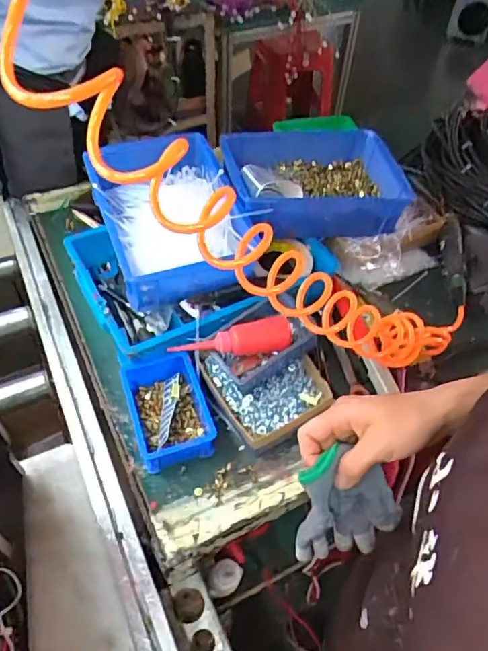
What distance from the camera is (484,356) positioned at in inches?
31.43

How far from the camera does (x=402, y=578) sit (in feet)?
1.397

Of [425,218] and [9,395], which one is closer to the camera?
[9,395]

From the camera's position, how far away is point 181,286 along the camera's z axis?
761 mm

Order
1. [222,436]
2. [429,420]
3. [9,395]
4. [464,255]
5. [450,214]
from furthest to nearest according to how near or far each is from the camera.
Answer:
[450,214] → [464,255] → [9,395] → [222,436] → [429,420]

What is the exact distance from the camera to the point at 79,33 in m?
0.903

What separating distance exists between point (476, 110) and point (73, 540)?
45.21 inches

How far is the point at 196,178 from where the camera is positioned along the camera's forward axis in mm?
904

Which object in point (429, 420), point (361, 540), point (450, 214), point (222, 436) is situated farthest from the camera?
point (450, 214)

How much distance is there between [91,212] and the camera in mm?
978

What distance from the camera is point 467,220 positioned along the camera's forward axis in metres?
0.966

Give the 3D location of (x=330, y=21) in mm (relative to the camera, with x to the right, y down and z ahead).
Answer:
(298, -1049, 1756)

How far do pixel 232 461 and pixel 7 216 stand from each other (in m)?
0.725

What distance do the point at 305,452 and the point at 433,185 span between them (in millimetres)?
765

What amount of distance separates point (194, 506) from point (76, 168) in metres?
0.741

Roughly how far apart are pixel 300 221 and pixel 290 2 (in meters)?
1.240

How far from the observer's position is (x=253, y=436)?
2.219ft

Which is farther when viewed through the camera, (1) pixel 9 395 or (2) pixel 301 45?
(2) pixel 301 45

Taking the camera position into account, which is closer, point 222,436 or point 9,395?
point 222,436

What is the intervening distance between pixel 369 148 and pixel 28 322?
2.241 feet

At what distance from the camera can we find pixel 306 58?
1908 mm

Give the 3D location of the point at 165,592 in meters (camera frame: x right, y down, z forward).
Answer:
(-0.099, 0.336, 0.640)

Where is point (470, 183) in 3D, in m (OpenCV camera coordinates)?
(0.449, -0.282, 1.011)
